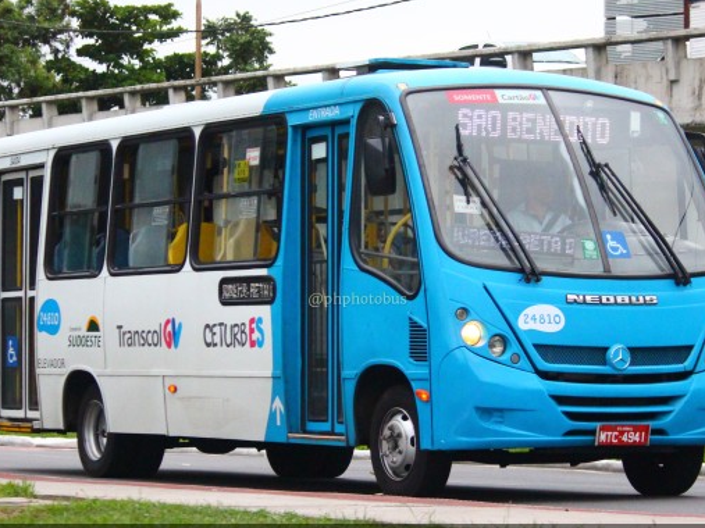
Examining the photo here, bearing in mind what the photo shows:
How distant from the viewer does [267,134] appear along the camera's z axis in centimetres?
1592

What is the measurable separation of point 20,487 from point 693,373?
4748 mm

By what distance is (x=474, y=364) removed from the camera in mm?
13330

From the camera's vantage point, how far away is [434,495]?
45.2ft

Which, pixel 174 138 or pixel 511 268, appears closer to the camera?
pixel 511 268

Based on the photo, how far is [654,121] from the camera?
15105mm

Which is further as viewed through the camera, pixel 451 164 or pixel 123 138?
pixel 123 138

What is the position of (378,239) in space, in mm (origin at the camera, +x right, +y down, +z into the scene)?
(191, -176, 14367)

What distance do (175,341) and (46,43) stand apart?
55138 millimetres

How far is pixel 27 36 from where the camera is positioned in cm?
6907

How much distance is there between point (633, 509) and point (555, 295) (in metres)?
1.54

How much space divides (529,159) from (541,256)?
823 mm

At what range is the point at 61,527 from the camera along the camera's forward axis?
1009cm

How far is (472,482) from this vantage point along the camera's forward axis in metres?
18.0

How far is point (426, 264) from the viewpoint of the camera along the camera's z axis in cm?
1366

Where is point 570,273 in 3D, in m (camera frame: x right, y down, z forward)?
(1.52, 0.06, 13.81)

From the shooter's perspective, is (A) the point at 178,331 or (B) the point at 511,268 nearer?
(B) the point at 511,268

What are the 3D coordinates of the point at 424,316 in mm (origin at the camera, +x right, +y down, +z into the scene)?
(496, 357, 13638)

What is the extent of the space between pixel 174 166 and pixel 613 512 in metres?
6.13

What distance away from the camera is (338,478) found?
18837 millimetres

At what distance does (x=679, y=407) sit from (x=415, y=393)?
186cm
